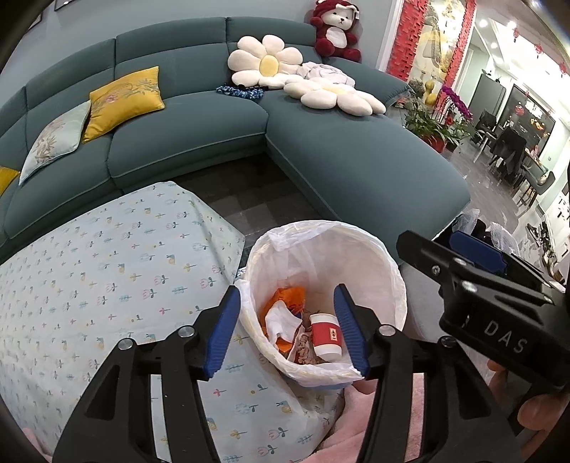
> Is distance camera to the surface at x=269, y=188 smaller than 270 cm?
Yes.
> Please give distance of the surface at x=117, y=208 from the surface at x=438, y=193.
The distance of the surface at x=117, y=208 from the surface at x=438, y=193 is about 94.3 cm.
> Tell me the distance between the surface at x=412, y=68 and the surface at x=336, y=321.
The straight-line distance between the surface at x=412, y=68 and the surface at x=336, y=321 is 211.3 cm.
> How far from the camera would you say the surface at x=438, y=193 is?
The camera sees the surface at x=438, y=193 at a depth of 63.3 cm.
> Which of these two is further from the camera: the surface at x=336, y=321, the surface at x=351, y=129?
Comparing how far the surface at x=336, y=321 and the surface at x=351, y=129 are from the camera, the farther is the surface at x=351, y=129.
